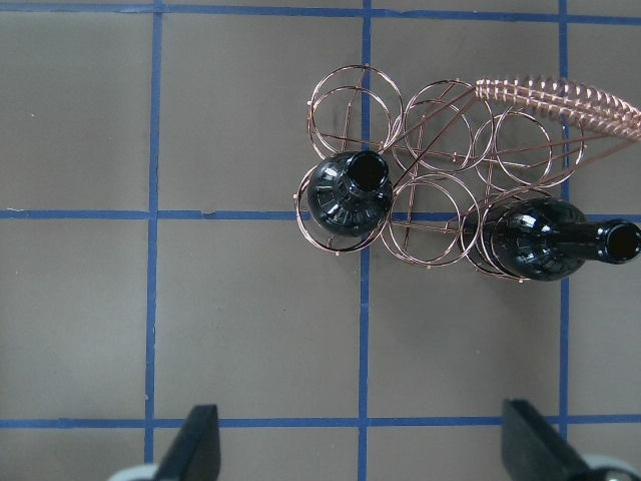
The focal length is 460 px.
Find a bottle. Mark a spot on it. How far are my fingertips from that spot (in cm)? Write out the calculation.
Where the fingertips would meet: pixel (357, 411), depth: about 16.0 cm
Bottle: pixel (351, 185), depth: about 28.6 cm
Forward = object depth - fingertip depth = 28.6 - 16.0 = 12.6 cm
Right of the fingertips: about 0.4 cm
Down from the fingertips: about -9.2 cm
Distance = sqrt(forward^2 + right^2 + down^2) = sqrt(12.6^2 + 0.4^2 + (-9.2)^2) = 15.6 cm
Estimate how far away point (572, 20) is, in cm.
55.0
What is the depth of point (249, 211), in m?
0.533
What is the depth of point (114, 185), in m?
0.528
